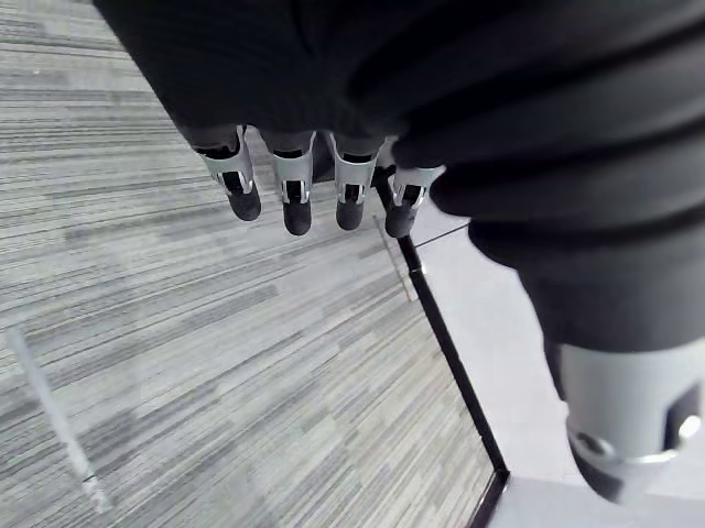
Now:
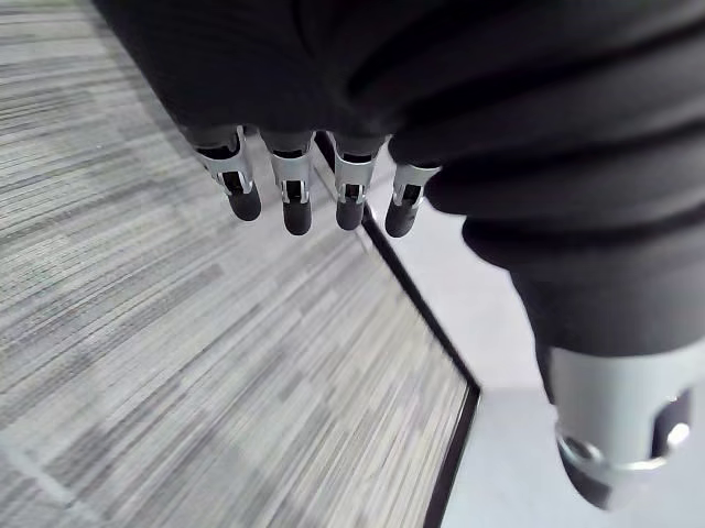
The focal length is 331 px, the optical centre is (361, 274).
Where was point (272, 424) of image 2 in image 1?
[289, 453]
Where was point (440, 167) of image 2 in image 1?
on the gripper
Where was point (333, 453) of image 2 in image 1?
[341, 504]
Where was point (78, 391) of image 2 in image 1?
[130, 371]
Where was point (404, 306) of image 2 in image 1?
[440, 365]
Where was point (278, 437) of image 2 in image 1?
[291, 469]
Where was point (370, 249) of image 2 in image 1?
[415, 301]
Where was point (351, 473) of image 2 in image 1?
out of view
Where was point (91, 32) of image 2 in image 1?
hidden
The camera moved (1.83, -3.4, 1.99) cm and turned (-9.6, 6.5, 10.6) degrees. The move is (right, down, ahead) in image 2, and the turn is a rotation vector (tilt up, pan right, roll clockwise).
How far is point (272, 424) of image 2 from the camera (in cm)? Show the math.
Same point in image 1: (289, 453)
Lens distortion: small
With the camera's turn undone = (289, 453) rotated by (9.6, -6.5, -10.6) degrees = (284, 403)
Disparity in y = 403 - 424 = -21 px
Pixels from centre = 403 - 274 = 129 px
Depth = (focal length · move down - pixels from centre · move ahead) / disparity = (331 · (-3.4) - 129 · 1.99) / (-21) = (-1125.4 - 256.71) / (-21) = -1382.11 / (-21) = 65.8 cm
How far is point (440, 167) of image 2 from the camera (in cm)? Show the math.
Same point in image 1: it moves with the camera, so can't triangulate
Depth ≈ 7.2 cm
